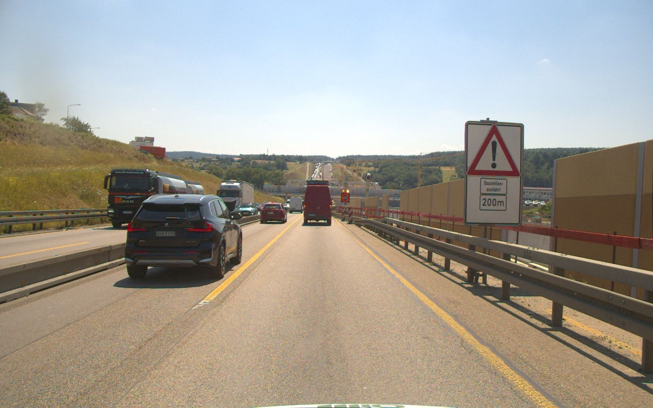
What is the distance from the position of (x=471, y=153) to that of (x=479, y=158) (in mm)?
196

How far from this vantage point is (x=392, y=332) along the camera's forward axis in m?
6.57

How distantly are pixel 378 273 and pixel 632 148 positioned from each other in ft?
24.7

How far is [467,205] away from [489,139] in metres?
1.41

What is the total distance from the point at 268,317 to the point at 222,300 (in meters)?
1.48

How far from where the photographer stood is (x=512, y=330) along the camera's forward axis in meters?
6.67

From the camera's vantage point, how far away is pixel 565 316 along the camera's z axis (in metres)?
7.28

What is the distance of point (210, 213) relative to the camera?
10.3 metres

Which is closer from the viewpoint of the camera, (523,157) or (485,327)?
(485,327)

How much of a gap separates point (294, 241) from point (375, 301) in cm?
1339

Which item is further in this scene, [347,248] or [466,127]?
[347,248]

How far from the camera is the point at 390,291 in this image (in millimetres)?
9657

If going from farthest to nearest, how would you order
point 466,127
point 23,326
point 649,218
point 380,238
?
point 380,238 → point 649,218 → point 466,127 → point 23,326

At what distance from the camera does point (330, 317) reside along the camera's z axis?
7262mm

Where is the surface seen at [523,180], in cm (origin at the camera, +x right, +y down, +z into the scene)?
(397, -41, 1136)

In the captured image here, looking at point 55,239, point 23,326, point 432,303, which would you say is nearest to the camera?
point 23,326

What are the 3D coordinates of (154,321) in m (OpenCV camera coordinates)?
(-2.24, 1.46, 6.93)

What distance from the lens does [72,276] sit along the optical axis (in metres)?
10.3

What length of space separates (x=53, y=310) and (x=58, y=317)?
0.54m

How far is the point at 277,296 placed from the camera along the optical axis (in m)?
8.98

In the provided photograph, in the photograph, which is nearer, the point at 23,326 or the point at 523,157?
the point at 23,326

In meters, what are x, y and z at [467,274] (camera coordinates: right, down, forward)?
(2.93, 1.53, 11.90)

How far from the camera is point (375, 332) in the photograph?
21.6 feet
